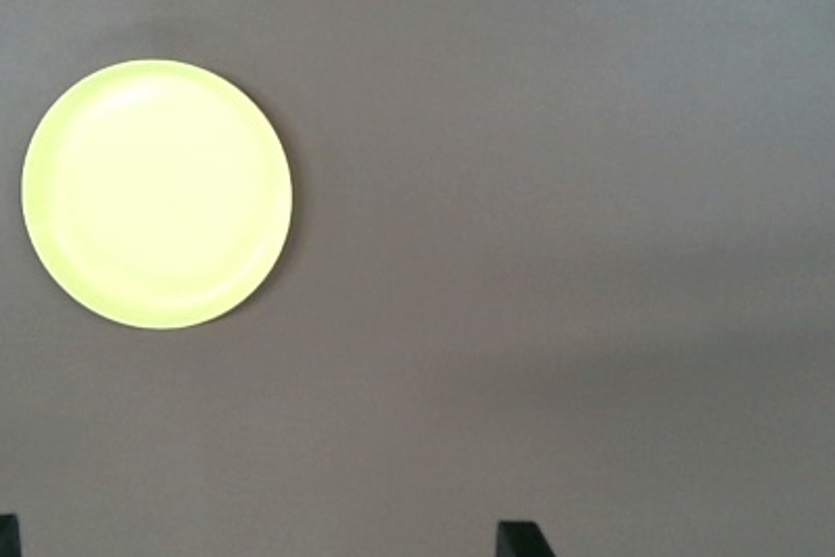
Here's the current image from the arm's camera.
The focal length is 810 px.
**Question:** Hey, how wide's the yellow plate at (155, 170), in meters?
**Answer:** 0.184m.

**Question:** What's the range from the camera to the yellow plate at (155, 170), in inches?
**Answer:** 22.2in.

